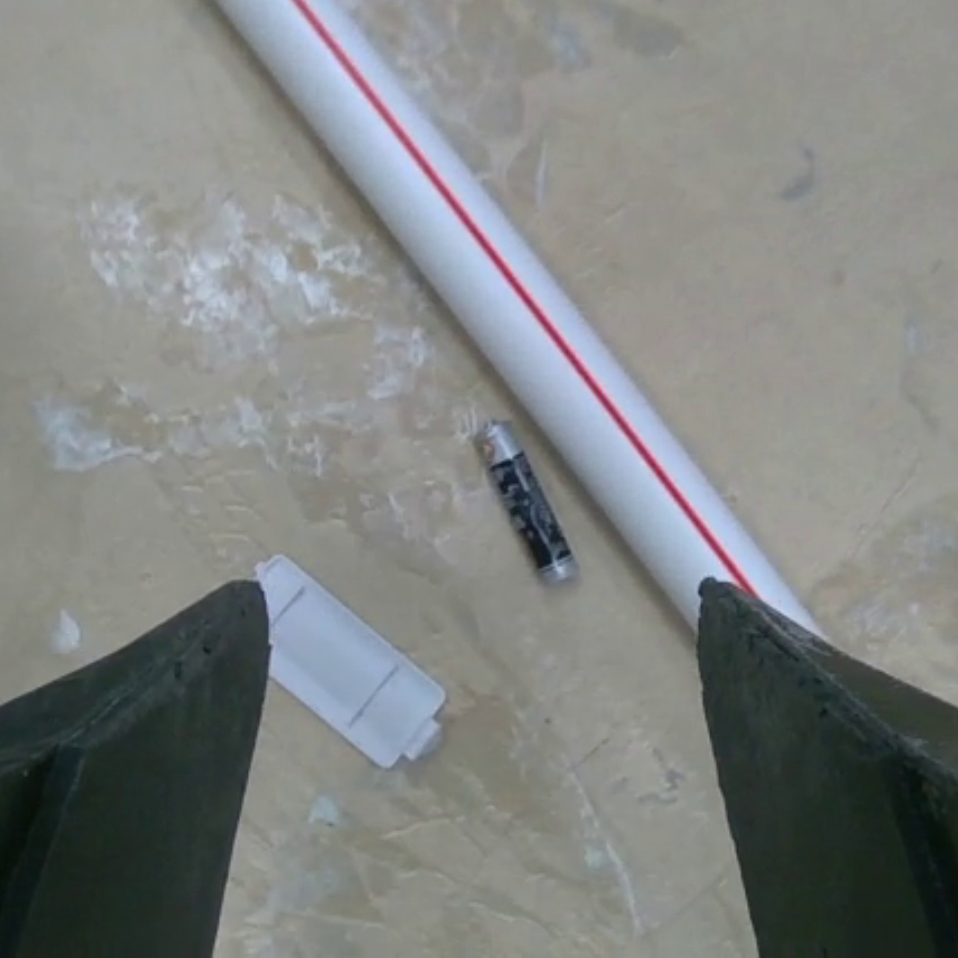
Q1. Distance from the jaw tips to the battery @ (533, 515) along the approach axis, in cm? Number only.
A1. 6.9

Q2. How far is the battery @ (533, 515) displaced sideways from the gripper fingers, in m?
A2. 0.012 right

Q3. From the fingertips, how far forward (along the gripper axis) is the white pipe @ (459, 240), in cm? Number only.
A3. 11.0

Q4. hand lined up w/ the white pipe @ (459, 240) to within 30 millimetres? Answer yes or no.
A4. Yes.

